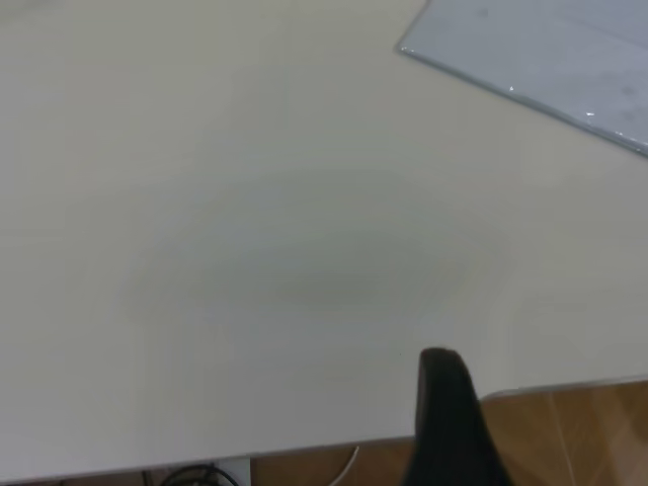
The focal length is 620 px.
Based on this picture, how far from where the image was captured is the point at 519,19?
24.20 inches

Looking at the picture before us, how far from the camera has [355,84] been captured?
1.939ft

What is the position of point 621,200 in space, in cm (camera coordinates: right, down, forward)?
(24.4, -4.2, 52.7)

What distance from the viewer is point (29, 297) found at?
20.09 inches

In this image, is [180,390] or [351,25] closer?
[180,390]

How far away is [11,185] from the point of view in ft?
1.825

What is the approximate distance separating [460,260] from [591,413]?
39.72 inches

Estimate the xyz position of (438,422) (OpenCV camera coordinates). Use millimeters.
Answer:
(17, 27, 96)

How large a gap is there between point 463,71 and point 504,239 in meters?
0.178

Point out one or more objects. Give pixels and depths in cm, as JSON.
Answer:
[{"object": "wooden floor", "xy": [566, 435], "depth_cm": 132.7}, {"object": "bag", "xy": [548, 50], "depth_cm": 59.7}]

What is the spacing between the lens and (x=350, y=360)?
47.7cm

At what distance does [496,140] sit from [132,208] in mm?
328

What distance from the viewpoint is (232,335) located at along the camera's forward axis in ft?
1.604

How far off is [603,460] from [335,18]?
3.637 ft

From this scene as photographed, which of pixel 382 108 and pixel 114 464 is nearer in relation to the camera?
pixel 114 464

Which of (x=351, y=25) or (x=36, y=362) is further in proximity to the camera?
(x=351, y=25)

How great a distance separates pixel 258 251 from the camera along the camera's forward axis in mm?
519

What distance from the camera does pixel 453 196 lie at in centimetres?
53.5
